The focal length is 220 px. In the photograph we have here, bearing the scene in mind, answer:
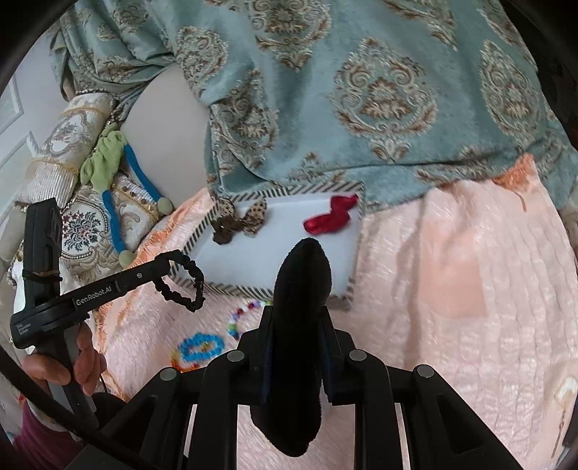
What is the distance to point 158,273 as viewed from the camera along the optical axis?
0.640 ft

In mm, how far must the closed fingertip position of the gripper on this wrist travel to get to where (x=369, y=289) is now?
165

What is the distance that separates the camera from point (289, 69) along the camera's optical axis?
1.080 ft

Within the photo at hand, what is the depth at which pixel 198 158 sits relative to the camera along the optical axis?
2.031 ft

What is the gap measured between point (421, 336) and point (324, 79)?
0.464 m

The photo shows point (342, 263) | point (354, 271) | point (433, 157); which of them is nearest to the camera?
point (354, 271)

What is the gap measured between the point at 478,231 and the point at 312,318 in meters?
0.295

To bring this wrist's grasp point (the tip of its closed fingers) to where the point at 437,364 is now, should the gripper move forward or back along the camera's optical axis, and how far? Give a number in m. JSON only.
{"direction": "forward", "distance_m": 0.038}

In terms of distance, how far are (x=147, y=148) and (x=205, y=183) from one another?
30.0cm

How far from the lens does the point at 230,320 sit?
30.2 centimetres

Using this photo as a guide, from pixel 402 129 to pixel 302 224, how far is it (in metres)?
0.269

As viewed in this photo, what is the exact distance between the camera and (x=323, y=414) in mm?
178

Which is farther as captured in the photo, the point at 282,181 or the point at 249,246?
the point at 282,181

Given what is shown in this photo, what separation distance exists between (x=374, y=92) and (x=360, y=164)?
0.505 ft

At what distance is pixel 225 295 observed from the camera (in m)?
0.338

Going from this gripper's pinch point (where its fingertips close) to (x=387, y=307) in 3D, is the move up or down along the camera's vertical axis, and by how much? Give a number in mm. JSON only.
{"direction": "down", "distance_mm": 23}

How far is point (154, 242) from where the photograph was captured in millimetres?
564

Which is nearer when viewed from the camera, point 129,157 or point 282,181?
point 282,181

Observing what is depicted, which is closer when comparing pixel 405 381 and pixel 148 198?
pixel 405 381

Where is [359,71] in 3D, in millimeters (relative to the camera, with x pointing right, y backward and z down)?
(132, -302, -354)

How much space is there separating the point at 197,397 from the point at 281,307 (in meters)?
0.051

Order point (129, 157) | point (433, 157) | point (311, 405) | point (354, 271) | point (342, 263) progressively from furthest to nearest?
point (129, 157)
point (433, 157)
point (342, 263)
point (354, 271)
point (311, 405)

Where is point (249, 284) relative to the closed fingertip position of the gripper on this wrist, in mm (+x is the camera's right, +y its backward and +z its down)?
(-65, -209, 7)

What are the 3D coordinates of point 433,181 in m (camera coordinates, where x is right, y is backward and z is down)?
(0.241, -0.306, -0.127)

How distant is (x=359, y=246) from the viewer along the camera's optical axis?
11.80 inches

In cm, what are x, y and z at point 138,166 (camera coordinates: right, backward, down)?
(-63.2, -71.1, -37.6)

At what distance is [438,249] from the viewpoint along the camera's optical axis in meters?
0.253
